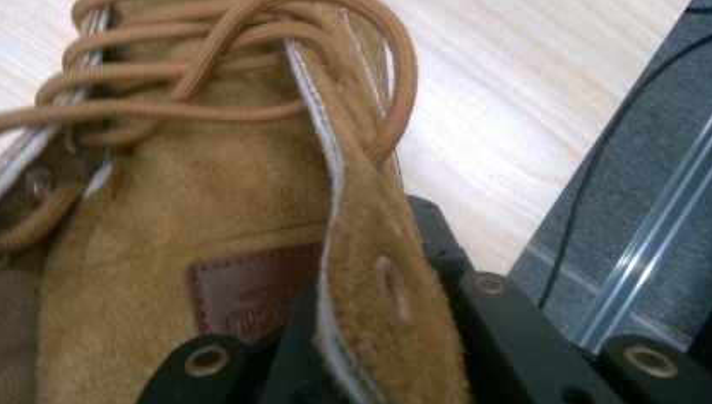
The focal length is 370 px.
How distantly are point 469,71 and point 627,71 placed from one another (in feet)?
0.265

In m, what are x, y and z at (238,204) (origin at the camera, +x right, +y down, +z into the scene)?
(-0.042, 0.001, 0.133)

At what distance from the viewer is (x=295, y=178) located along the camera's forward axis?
0.462ft

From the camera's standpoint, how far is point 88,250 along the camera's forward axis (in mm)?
128

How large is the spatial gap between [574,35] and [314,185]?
0.154 meters

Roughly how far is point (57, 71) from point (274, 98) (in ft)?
0.398

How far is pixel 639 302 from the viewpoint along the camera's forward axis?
91.8 centimetres

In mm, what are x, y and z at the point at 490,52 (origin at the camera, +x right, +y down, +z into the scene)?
(68, -75, 186)

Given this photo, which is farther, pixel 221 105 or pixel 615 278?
pixel 615 278

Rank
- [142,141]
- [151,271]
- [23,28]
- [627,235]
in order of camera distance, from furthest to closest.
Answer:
1. [627,235]
2. [23,28]
3. [142,141]
4. [151,271]

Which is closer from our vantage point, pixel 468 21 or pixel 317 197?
pixel 317 197

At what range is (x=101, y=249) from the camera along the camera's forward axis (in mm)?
129

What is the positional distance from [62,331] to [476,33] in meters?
0.208

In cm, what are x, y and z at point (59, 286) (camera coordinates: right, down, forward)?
(-10.1, 2.9, 12.5)

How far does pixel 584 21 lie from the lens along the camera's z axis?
0.185 metres

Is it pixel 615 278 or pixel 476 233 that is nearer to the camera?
pixel 476 233

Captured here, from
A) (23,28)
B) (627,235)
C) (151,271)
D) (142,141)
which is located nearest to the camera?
(151,271)

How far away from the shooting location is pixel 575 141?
19.1 centimetres

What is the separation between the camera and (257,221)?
132 millimetres

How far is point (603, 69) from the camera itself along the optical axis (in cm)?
18.8

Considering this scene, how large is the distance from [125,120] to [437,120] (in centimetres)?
13.7

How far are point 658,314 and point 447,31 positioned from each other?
1.088m

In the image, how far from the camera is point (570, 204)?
0.883 metres
